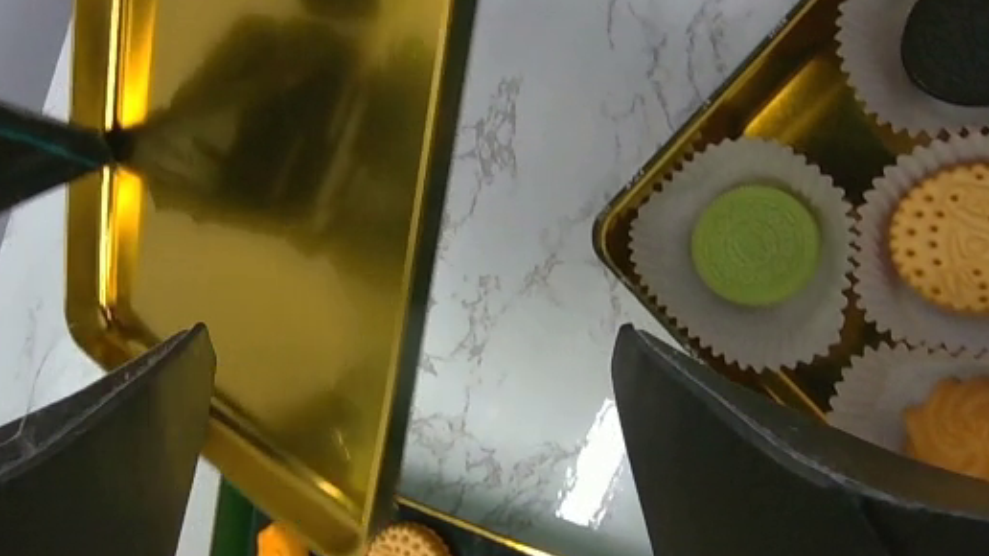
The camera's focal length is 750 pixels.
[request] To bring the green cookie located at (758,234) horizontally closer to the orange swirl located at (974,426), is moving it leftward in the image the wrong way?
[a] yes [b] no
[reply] a
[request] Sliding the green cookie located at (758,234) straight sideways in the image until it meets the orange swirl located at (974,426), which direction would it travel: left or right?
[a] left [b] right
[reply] b
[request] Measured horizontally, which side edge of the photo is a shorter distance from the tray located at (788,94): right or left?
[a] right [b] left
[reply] a
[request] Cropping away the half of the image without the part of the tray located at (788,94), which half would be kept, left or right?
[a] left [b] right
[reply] b
